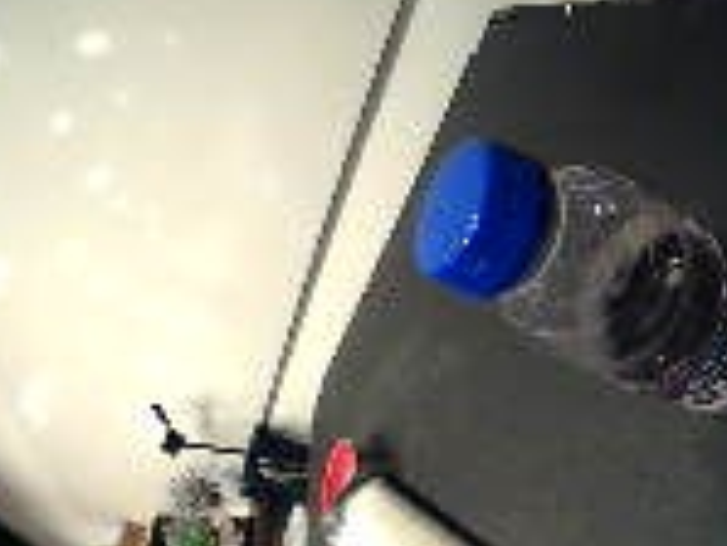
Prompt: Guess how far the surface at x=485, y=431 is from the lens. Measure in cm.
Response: 35.1 cm

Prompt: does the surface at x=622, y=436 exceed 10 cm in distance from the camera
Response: Yes

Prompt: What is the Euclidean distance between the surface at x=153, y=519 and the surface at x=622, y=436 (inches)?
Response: 111.7 in

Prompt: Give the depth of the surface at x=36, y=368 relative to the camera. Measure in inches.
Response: 45.9 in

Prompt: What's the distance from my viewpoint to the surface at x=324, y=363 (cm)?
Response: 117.0 cm

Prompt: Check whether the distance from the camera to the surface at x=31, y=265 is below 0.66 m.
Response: No

